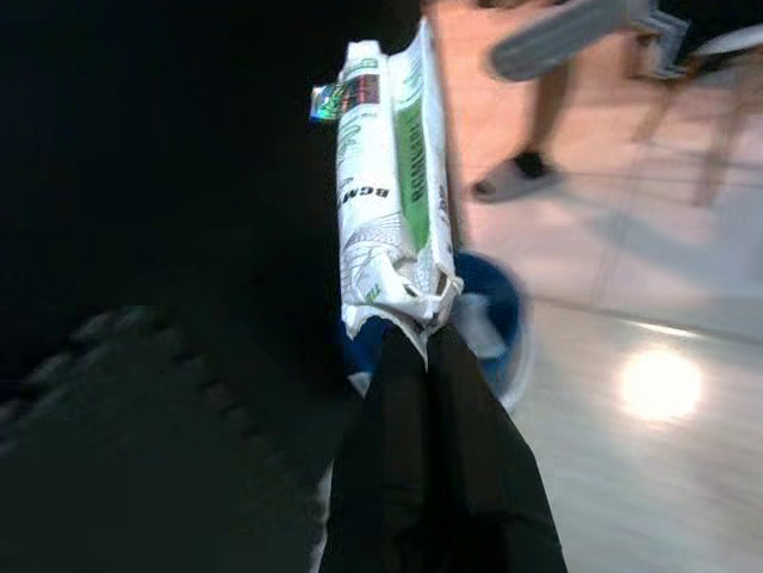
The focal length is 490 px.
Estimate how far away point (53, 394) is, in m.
0.417
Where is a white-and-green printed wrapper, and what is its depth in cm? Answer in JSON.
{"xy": [385, 100], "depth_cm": 15.8}
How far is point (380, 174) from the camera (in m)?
0.137
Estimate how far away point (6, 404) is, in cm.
38.8
